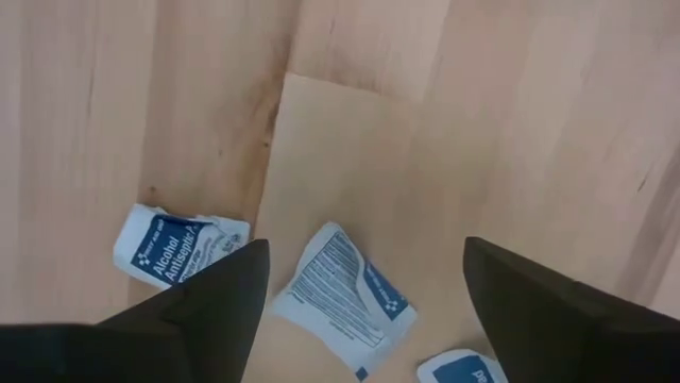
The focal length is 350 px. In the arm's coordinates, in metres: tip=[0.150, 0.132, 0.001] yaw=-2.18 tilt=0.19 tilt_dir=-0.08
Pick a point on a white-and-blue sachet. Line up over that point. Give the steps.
White-and-blue sachet: pixel (342, 300)
Spot straight below the gripper: (372, 236)
Offset right in the picture ≈ -0.011 m
Offset up in the picture ≈ -0.025 m
Picture right, in the arm's axes = (cos(yaw), sin(yaw)) = (cos(-2.18), sin(-2.18)) = (-0.572, -0.820)
Picture up, in the arm's axes = (-sin(yaw), cos(yaw)) = (0.820, -0.572)
Move = offset right × picture right + offset up × picture up = -0.011 × (-0.572, -0.820) + (-0.025) × (0.820, -0.572) = (-0.014, 0.023) m
New position = tip + move = (0.150, 0.132) + (-0.014, 0.023) = (0.136, 0.155) m
Length of the move = √((-0.014)² + 0.023²) = 0.027 m
Lined up to begin with (within 0.02 m)? 0.027 ≥ 0.02, so no
